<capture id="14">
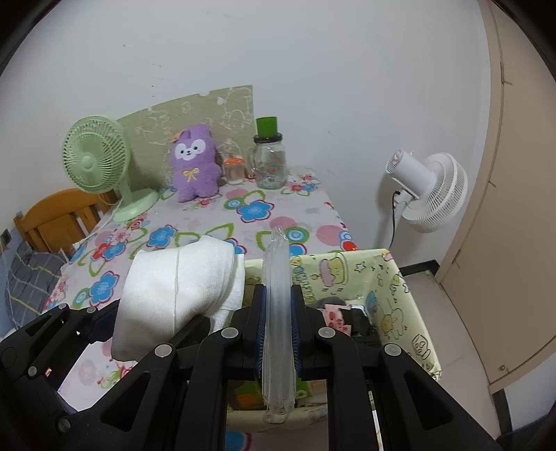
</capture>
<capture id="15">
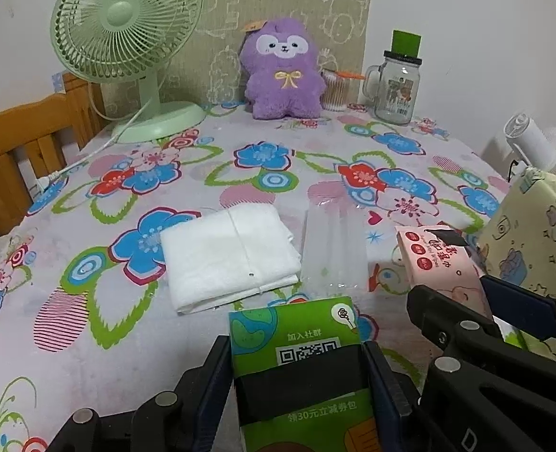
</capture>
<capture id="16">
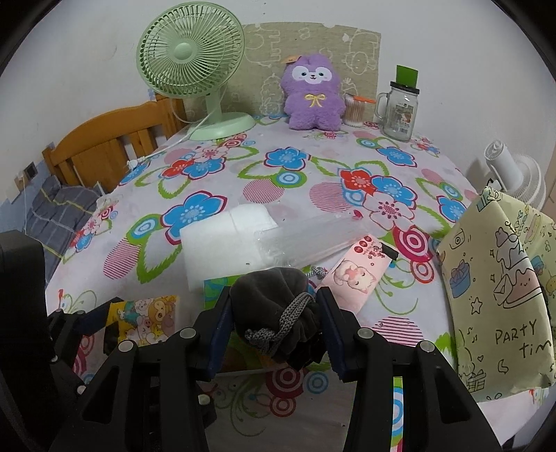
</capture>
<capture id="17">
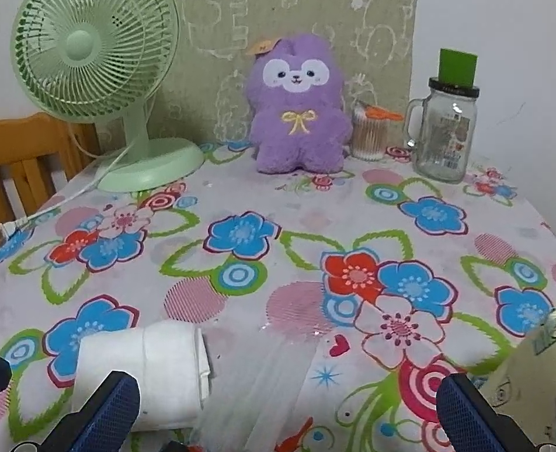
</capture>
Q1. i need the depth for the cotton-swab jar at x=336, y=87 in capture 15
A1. 0.517 m

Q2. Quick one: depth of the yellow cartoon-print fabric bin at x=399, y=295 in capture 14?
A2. 0.179 m

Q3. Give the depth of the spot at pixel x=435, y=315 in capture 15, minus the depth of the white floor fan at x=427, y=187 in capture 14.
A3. -0.430 m

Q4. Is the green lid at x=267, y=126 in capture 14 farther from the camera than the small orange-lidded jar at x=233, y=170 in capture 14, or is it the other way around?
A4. the small orange-lidded jar

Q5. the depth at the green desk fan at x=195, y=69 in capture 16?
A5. 0.282 m

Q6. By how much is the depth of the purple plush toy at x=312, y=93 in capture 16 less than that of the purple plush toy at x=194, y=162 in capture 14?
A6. 0.133 m

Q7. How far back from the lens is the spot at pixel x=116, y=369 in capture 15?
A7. 0.145 m

